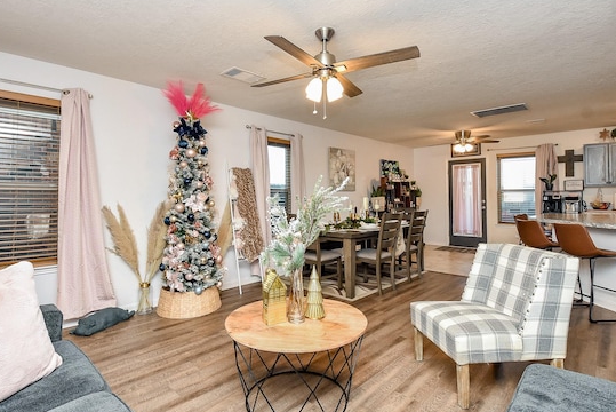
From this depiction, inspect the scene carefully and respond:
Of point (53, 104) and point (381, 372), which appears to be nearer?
point (381, 372)

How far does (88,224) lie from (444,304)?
3248 mm

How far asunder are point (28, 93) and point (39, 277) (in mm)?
1702

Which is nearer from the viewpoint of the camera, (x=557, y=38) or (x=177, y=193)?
(x=557, y=38)

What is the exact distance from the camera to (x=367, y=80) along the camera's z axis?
12.3ft

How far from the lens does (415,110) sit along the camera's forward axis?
5109mm

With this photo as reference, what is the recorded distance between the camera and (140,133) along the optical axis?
12.5 feet

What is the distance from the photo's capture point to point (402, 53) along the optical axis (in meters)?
2.20

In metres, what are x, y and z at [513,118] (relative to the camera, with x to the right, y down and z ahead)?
(3.29, -1.41, 5.66)

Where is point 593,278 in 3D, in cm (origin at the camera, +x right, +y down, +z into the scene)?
(319, 81, 403)

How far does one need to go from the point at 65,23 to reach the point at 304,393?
10.0 ft

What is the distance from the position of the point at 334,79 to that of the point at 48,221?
2.95 m

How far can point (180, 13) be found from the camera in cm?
233

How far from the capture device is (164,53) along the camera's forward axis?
296cm

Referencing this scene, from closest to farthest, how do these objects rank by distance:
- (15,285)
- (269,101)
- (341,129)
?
(15,285)
(269,101)
(341,129)

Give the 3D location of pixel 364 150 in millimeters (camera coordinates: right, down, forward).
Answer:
(1161, -1170, 7300)

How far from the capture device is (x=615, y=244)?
379 centimetres

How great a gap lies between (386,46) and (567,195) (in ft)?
18.8

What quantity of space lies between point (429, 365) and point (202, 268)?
7.57ft

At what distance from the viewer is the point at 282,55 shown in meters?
3.05

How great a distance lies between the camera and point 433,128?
21.2ft

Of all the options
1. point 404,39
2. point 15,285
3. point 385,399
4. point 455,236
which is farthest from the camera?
point 455,236

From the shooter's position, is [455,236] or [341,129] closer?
[341,129]
